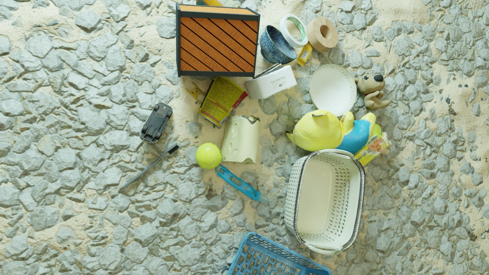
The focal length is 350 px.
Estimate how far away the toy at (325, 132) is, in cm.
92.5
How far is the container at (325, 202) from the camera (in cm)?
90.3
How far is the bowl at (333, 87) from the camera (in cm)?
96.9
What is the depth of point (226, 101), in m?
0.822
